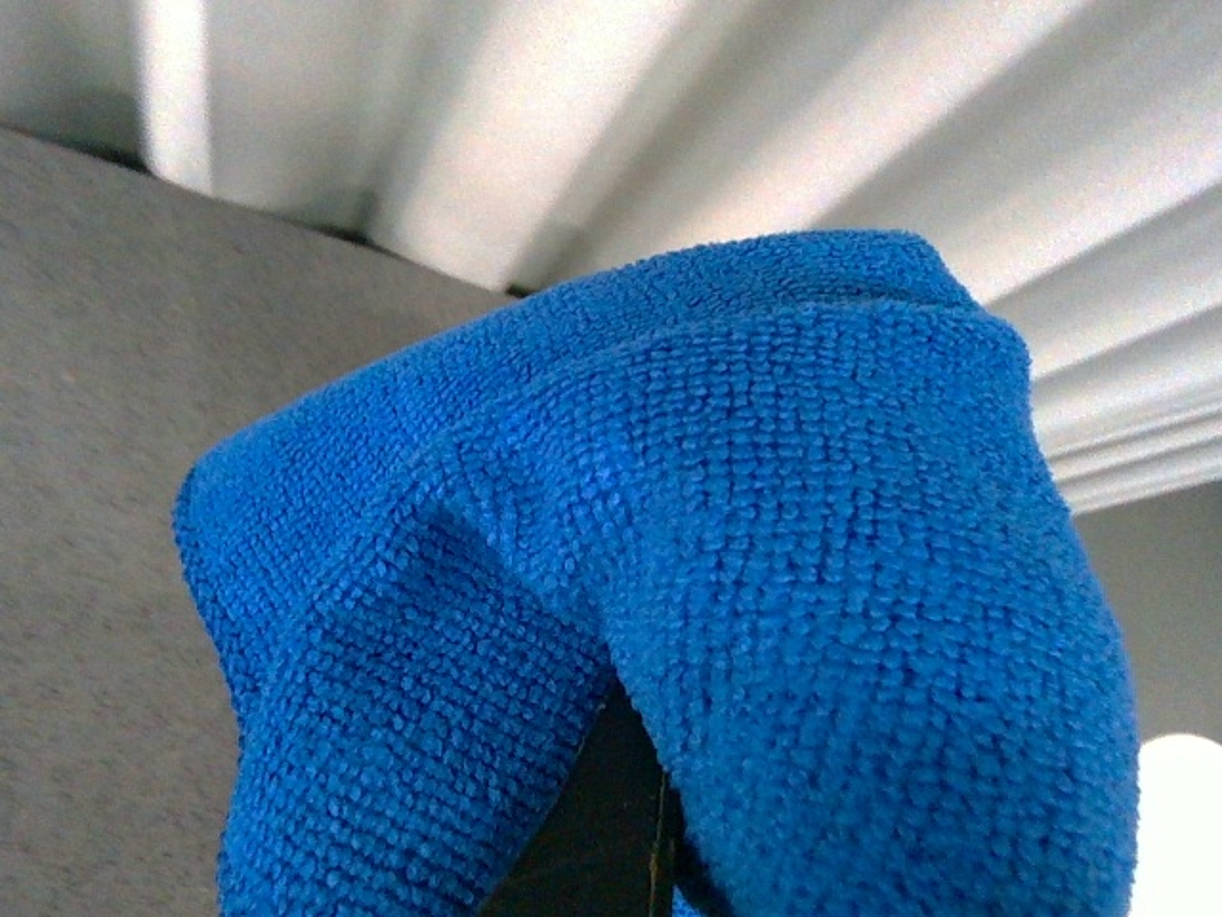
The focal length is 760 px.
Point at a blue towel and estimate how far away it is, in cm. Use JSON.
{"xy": [766, 574], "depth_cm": 6.9}
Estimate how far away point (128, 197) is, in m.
0.476
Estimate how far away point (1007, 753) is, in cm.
6.1
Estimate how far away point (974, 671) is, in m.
0.063
